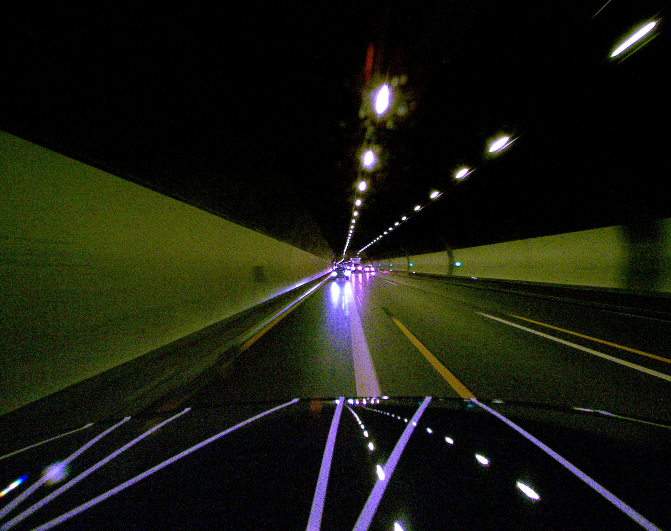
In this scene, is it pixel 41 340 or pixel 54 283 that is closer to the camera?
pixel 41 340

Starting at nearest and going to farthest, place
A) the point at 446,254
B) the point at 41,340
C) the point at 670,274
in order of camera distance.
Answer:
1. the point at 41,340
2. the point at 670,274
3. the point at 446,254

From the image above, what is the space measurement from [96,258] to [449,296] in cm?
976

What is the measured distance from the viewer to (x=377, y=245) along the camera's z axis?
2969 inches

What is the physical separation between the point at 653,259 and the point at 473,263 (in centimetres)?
1528

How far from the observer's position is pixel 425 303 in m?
8.74

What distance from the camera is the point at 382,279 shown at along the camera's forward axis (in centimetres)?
2154

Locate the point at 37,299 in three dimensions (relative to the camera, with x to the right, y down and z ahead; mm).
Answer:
(-3681, 418, 3269)

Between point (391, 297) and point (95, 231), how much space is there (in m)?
9.27

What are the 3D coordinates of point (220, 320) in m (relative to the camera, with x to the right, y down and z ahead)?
(-3.24, 1.54, 7.29)

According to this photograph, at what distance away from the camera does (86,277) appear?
154 inches

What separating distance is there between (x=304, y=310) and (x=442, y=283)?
841 cm

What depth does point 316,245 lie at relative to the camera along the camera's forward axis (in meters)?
29.7

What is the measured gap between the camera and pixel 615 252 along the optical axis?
1200 centimetres

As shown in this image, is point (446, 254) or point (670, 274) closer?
point (670, 274)

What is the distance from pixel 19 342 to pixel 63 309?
0.60 meters

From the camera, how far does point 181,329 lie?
5.69 m

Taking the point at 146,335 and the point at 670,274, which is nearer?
the point at 146,335

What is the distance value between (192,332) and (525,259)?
21.1m

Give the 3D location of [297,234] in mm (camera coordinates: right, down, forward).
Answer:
(-2657, -2169, 18201)

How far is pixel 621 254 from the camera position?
461 inches

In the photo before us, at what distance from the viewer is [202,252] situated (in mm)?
6956

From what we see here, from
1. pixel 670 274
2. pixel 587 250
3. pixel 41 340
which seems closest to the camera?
pixel 41 340
